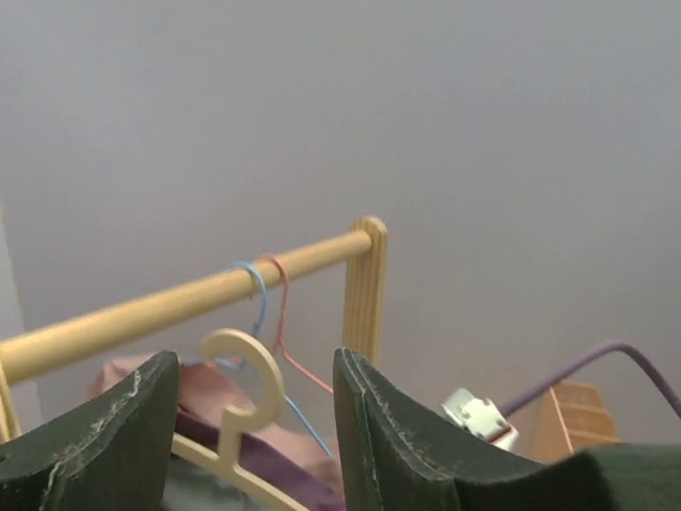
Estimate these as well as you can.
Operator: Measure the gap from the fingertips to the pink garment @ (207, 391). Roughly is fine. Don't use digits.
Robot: four hundred seven millimetres
